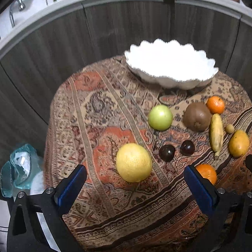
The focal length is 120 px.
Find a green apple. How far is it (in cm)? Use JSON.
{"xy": [160, 117], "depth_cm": 21.0}
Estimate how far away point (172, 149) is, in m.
0.19
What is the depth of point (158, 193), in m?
0.17
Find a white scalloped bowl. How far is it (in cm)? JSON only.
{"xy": [170, 63], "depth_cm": 36.2}
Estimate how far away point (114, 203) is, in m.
0.17
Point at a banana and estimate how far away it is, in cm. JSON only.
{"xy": [216, 134], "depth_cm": 19.4}
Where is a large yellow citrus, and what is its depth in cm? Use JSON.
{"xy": [133, 162], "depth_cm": 15.8}
